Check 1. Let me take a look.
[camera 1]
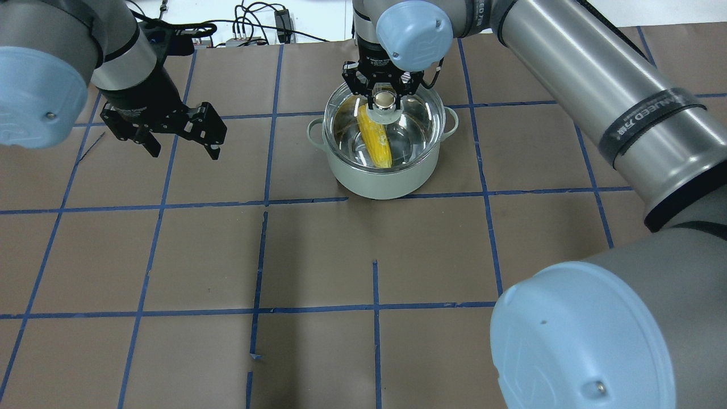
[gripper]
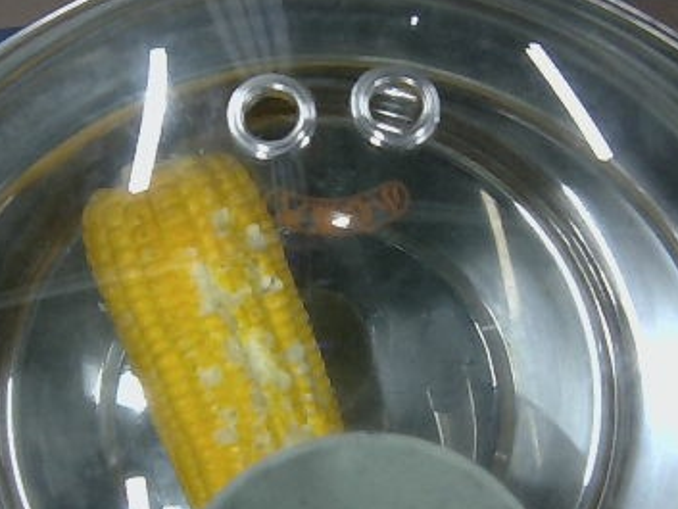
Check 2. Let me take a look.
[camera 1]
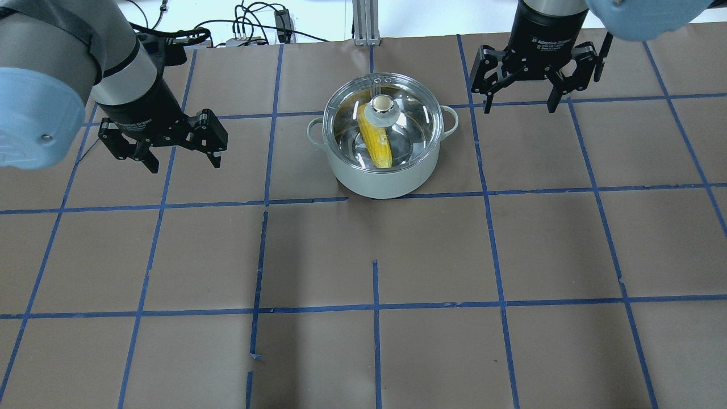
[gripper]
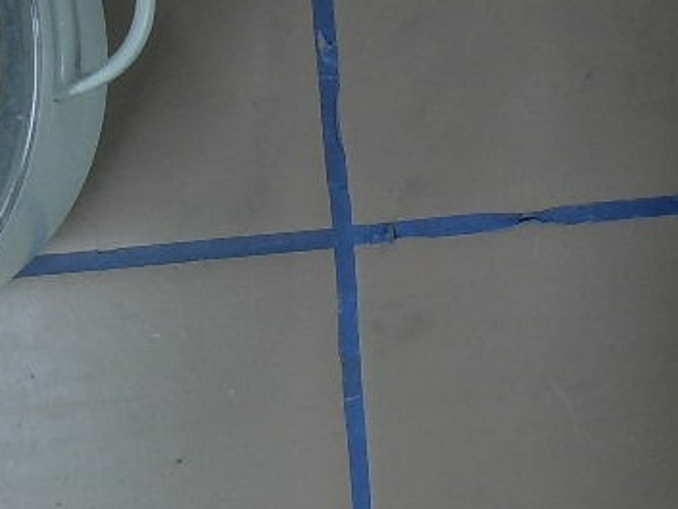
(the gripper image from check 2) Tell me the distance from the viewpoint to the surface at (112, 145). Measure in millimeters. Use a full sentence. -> The photo places the surface at (112, 145) at a depth of 416 mm.
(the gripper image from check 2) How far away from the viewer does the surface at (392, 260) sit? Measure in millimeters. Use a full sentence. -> In camera coordinates, the surface at (392, 260) has a depth of 438 mm.
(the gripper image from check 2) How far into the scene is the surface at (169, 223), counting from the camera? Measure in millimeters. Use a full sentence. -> In camera coordinates, the surface at (169, 223) has a depth of 426 mm.
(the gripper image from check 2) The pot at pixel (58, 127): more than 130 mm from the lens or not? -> yes
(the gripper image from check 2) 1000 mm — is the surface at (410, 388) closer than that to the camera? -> yes
